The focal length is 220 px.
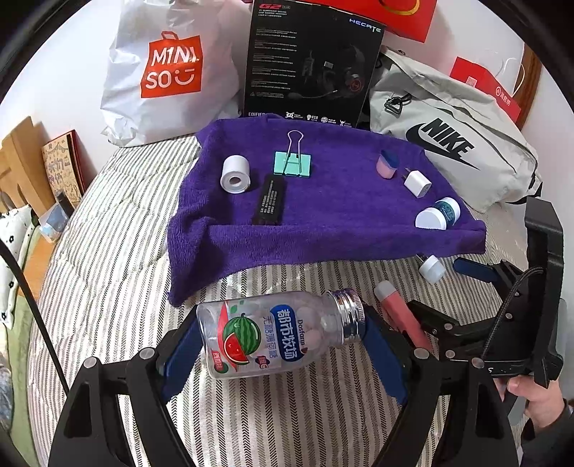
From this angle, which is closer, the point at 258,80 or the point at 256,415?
the point at 256,415

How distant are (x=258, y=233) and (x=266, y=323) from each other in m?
0.072

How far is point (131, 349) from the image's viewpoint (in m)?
0.123

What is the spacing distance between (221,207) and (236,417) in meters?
0.168

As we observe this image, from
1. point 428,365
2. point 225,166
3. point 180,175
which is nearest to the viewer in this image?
point 428,365

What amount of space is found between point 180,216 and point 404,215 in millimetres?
235

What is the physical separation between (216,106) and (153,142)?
0.116 meters

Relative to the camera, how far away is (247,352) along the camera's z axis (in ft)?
0.300

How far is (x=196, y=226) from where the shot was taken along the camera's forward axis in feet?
0.458

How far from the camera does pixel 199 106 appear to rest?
250 millimetres

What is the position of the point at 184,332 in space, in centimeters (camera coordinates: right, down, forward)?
(-4.3, 3.6, 8.5)

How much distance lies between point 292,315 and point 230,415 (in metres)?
0.087

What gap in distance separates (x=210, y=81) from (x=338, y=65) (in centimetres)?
20.0

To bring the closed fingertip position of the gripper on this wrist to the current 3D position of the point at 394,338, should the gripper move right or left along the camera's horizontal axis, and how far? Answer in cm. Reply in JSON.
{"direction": "right", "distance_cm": 4.7}

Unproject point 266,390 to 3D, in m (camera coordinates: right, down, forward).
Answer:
(-0.011, 0.092, 0.123)

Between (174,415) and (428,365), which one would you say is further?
(174,415)

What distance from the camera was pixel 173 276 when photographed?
0.123 meters

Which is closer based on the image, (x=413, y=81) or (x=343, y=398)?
(x=343, y=398)

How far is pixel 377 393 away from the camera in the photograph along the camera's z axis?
0.408 feet

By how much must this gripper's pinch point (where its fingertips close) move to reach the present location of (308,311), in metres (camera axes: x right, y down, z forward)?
(0.012, -0.006, -0.031)

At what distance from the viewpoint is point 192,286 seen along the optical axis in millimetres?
144

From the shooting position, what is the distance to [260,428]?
0.106 meters

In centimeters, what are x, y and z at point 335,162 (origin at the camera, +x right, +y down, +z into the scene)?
(6.9, -11.5, 27.4)

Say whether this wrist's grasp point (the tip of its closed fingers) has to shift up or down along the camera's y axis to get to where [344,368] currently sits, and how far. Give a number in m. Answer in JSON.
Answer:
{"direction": "down", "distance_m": 0.050}

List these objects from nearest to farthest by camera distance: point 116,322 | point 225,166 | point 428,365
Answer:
point 428,365 → point 116,322 → point 225,166

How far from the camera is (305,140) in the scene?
0.938 feet

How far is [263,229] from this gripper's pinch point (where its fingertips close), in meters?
0.055
